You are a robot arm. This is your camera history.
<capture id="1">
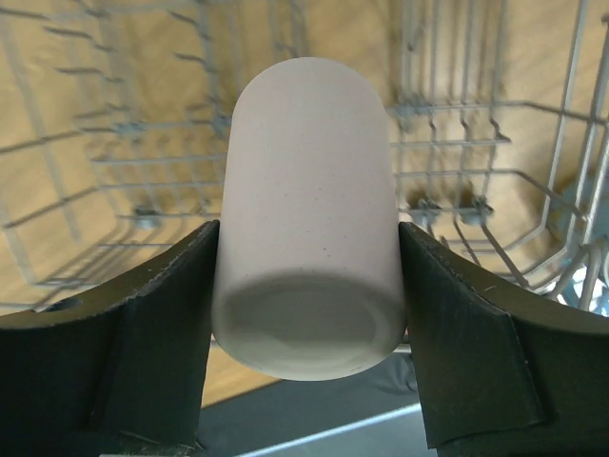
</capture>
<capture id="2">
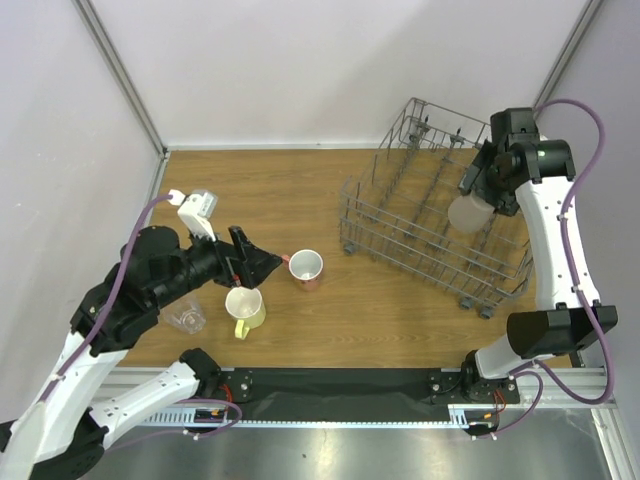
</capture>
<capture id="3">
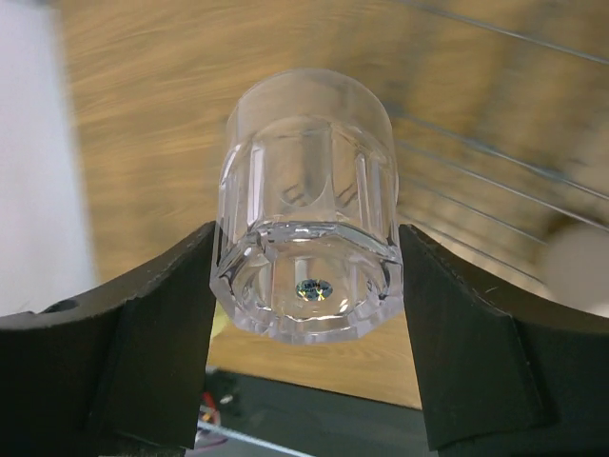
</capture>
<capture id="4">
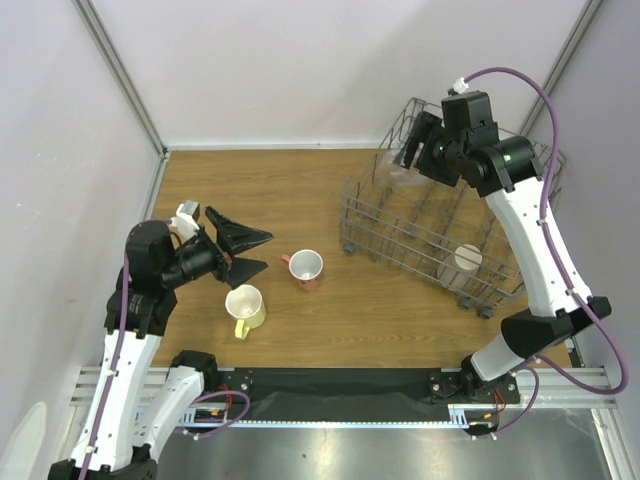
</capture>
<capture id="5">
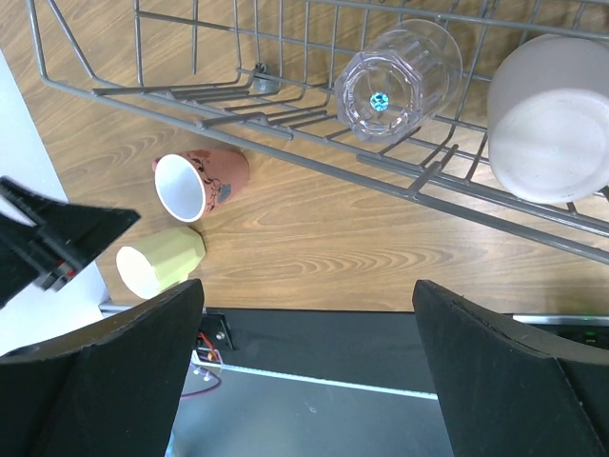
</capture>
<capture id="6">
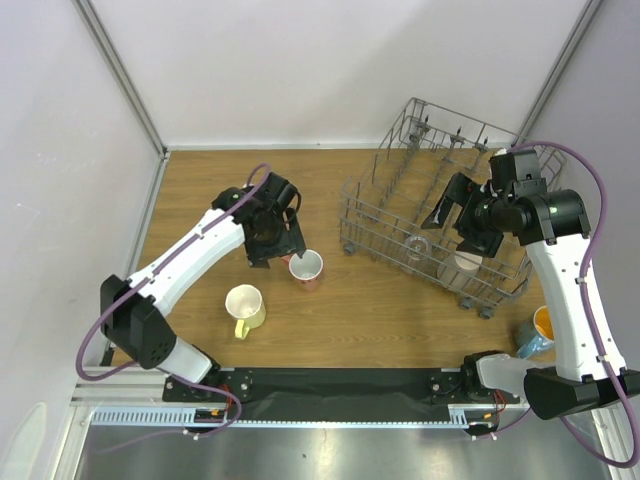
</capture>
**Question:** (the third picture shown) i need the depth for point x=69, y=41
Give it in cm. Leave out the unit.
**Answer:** 68.1

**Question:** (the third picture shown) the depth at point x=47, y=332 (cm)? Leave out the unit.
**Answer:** 5.5

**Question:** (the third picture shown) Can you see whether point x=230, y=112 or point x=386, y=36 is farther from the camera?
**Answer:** point x=230, y=112

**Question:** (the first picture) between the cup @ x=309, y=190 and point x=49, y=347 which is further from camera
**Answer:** cup @ x=309, y=190

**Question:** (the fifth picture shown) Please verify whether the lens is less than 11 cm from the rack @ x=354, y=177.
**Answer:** Nope

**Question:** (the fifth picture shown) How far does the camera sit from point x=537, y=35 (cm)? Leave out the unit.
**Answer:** 30.5

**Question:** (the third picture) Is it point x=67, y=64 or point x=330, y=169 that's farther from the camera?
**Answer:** point x=67, y=64

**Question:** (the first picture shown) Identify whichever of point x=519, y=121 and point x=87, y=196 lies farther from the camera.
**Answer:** point x=87, y=196

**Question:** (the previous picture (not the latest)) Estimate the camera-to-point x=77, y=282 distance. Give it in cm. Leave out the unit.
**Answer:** 83.3

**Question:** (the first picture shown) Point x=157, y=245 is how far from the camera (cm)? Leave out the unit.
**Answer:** 43.7

